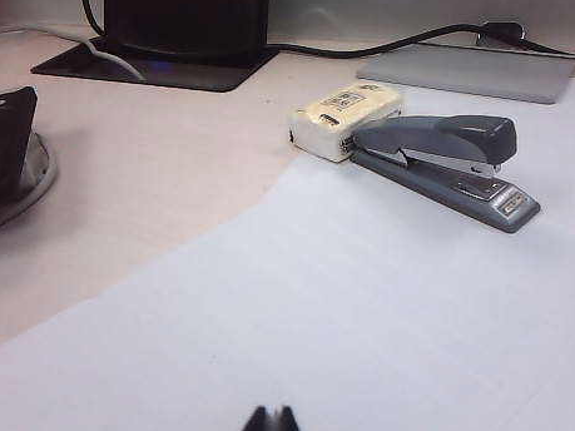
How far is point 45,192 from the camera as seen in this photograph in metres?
0.439

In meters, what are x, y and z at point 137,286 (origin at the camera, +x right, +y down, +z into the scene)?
(-0.087, 0.041, 0.339)

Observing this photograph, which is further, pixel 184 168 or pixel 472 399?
pixel 184 168

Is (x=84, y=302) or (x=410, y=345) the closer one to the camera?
(x=410, y=345)

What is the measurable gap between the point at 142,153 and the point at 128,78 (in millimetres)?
176

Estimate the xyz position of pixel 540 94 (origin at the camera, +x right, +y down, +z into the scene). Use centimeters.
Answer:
(20.8, -9.9, 45.3)

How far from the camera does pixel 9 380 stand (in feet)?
0.972

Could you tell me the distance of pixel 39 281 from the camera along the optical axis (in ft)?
1.165

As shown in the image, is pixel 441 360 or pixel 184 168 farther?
pixel 184 168

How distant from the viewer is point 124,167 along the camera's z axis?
0.456 meters

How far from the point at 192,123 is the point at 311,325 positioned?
0.268 metres

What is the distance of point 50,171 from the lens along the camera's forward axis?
453mm

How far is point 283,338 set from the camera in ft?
0.950

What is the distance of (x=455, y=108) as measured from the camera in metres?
0.463

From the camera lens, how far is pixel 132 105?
551 millimetres

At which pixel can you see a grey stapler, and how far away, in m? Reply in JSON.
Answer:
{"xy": [450, 162], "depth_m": 0.349}

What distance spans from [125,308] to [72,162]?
0.196 metres

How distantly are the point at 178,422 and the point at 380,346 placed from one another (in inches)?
3.87

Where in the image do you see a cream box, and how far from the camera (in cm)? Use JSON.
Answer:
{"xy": [341, 115], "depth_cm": 41.4}
